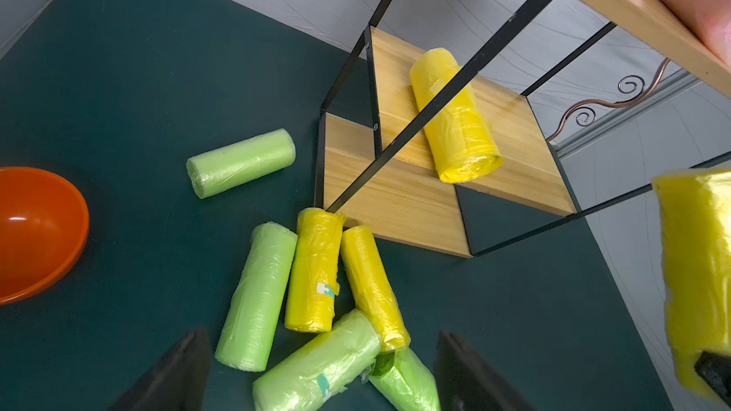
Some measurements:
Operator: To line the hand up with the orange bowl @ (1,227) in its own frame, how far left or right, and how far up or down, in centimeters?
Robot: left 29.1 centimeters, then down 6.4 centimeters
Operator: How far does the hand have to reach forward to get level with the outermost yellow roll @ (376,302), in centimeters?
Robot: roughly 18.6 centimeters
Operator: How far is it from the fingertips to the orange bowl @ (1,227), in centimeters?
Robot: roughly 33.7 centimeters
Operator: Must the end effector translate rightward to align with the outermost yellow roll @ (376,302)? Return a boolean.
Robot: true
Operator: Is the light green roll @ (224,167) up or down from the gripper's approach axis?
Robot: down
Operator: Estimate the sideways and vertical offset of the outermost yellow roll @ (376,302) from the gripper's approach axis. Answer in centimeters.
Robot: right 6.1 centimeters, then down 18.2 centimeters
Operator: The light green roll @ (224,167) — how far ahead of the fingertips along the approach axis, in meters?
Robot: roughly 0.265 meters
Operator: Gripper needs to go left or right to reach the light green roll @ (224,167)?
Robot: left
